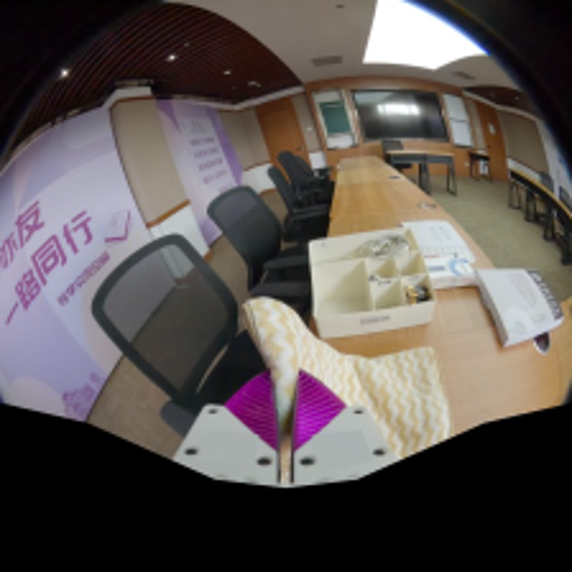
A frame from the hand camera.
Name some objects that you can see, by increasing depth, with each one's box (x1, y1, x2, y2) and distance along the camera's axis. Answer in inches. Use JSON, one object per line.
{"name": "white storage box", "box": [426, 255, 475, 289], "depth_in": 15.6}
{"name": "white storage box", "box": [309, 227, 437, 337], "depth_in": 17.2}
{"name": "white paper booklet", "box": [401, 220, 475, 263], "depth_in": 21.5}
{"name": "black mesh office chair", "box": [92, 235, 266, 434], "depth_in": 25.8}
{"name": "black mesh office chair", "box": [207, 186, 312, 317], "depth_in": 46.4}
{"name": "black mesh office chair", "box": [268, 166, 329, 243], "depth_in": 61.9}
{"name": "black mesh office chair", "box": [278, 151, 335, 207], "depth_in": 83.1}
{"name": "purple white banner", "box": [158, 100, 243, 245], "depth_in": 124.4}
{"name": "wooden door", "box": [255, 97, 309, 169], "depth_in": 170.0}

